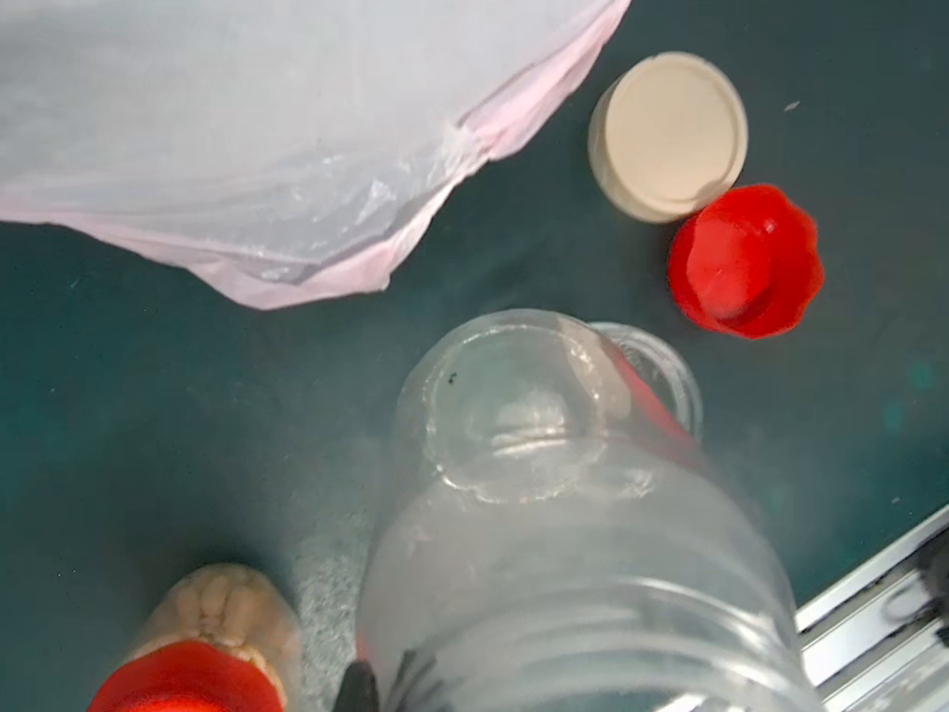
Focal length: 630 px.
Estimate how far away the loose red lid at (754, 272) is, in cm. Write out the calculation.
True size ~ 7.4 cm
Endpoints: (696, 214), (801, 320)
Size in the image = sqrt((801 - 696)**2 + (320 - 214)**2) = 149 px
Distance from the camera = focal length * true size / size in the image = 630 * 7.4 / 149 = 31.3 cm
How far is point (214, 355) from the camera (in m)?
0.316
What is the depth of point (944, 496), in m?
0.362
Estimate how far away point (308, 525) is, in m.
0.319
